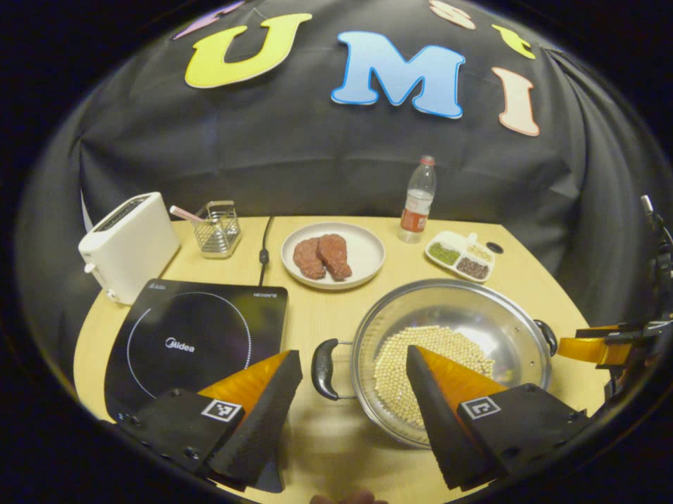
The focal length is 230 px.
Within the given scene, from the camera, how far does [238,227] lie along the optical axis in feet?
1.699

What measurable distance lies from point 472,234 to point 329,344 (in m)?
0.531

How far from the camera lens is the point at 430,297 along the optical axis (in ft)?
1.012

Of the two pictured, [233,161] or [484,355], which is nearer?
[484,355]

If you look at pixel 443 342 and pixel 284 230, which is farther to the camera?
pixel 284 230

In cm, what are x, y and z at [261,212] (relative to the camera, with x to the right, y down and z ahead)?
(-22.4, -13.2, 62.7)

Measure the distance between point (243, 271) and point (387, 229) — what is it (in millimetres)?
384

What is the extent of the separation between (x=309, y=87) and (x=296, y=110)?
0.251ft

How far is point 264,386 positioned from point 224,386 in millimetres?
22

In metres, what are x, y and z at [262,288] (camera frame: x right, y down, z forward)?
(-0.117, 0.065, 0.334)

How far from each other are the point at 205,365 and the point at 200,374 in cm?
1.5

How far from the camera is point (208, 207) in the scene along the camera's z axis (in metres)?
0.481

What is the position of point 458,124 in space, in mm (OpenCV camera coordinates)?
(319, -389, 441)

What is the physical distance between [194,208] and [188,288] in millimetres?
400

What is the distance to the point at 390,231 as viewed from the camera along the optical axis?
0.587m

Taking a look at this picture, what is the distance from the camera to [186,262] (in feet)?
1.494

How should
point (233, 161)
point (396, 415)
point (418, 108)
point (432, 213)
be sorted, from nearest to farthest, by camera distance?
1. point (396, 415)
2. point (418, 108)
3. point (233, 161)
4. point (432, 213)

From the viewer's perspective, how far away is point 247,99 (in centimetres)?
38.3

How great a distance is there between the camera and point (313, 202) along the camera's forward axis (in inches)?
24.25

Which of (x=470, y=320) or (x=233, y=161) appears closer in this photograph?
(x=470, y=320)

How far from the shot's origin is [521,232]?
27.22 inches

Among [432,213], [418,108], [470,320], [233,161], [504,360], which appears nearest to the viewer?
[504,360]

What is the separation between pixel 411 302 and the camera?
0.992 feet
